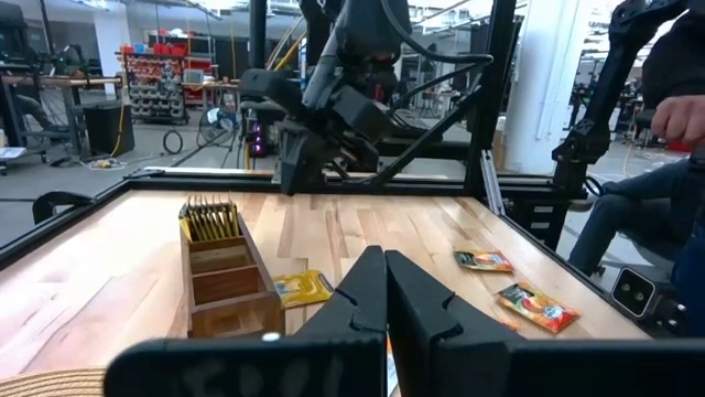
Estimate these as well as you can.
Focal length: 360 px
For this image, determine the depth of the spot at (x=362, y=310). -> ~6.7 cm.
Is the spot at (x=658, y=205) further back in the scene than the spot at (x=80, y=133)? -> No.
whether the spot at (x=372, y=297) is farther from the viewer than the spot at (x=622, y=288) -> No.
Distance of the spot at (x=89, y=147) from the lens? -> ~371.7 cm.
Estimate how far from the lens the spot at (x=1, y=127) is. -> ~338.7 cm.
